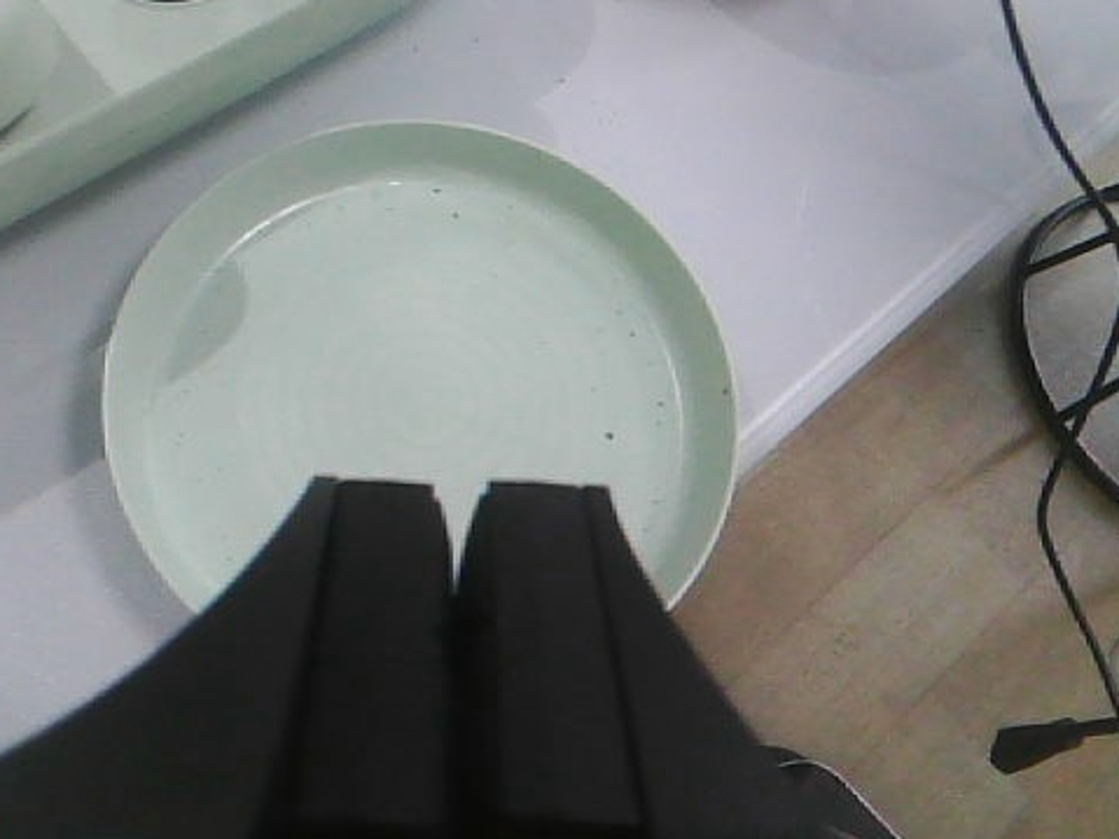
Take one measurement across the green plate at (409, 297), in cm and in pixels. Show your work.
Actual size ≈ 18.4 cm
Edges: (108, 368), (724, 359)
Size in pixels = √((724 - 108)² + (368 - 359)²) = 616 px
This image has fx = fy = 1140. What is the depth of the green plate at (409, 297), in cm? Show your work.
Distance = focal length · actual size / size in pixels = 1140 · 18.4 / 616 = 34.1 cm
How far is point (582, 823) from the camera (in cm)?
7.0
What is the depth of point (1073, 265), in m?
1.463
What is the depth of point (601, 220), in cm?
38.0
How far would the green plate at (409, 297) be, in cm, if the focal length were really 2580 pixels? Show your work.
Distance = focal length · actual size / size in pixels = 2580 · 18.4 / 616 = 77.1 cm
